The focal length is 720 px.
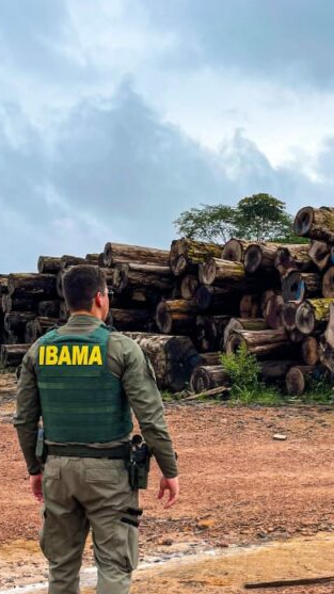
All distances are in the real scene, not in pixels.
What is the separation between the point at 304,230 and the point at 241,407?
337cm

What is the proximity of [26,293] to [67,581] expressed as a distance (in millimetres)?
18848

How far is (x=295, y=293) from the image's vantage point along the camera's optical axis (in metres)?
13.2

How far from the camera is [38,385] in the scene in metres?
3.28

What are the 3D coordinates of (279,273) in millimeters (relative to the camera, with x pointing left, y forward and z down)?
(-2180, 13962, -448)

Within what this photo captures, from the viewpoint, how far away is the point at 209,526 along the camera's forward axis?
5.44 m

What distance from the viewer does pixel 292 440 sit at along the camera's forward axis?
8.66 metres

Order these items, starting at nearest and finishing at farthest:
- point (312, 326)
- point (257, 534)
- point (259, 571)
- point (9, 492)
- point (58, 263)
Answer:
point (259, 571) → point (257, 534) → point (9, 492) → point (312, 326) → point (58, 263)

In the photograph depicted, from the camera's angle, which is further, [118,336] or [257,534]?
[257,534]

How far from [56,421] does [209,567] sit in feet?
6.40

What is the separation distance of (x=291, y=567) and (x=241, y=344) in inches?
344

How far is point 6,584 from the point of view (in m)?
4.36

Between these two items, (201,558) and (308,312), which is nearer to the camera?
(201,558)

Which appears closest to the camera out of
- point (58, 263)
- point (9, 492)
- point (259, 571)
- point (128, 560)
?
point (128, 560)

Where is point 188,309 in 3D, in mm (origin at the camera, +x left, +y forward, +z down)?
(-457, 15284, 282)

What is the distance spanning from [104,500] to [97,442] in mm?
258

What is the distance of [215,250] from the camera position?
16.0 meters

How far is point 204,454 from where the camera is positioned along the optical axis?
26.2ft

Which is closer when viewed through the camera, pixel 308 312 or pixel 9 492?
pixel 9 492

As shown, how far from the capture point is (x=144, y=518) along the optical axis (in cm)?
566

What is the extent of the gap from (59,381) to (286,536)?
277cm

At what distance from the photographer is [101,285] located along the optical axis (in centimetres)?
338

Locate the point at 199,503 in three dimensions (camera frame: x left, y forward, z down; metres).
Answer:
(-0.27, 6.03, 1.79)
